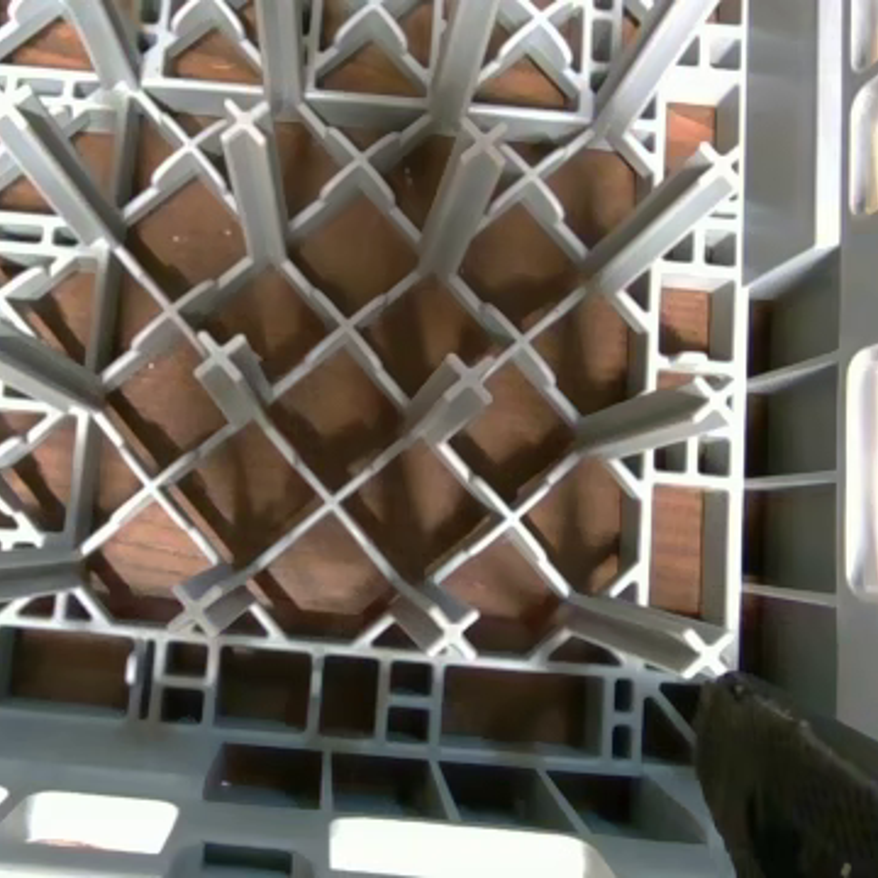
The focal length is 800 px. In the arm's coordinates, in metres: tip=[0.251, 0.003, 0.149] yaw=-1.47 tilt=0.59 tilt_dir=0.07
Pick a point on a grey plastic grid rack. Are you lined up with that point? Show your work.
Grey plastic grid rack: at (342, 740)
Where the gripper would land: (314, 615)
Gap right in the picture: about 0.009 m
Gap up in the picture: about -0.036 m
Picture right, in the arm's axes = (cos(yaw), sin(yaw)) = (cos(-1.47), sin(-1.47)) = (0.101, -0.995)
Picture up, in the arm's axes = (-sin(yaw), cos(yaw)) = (0.995, 0.101)
Move = gap right * picture right + gap up * picture up = 0.009 * (0.101, -0.995) + (-0.036) * (0.995, 0.101) = (-0.035, -0.013) m
Target = tip + move = (0.251, 0.003) + (-0.035, -0.013) = (0.216, -0.010) m
Distance to move = sqrt((-0.035)^2 + (-0.013)^2) = 0.037 m
Lined up (within 0.02 m)? 0.037 >= 0.02, so no
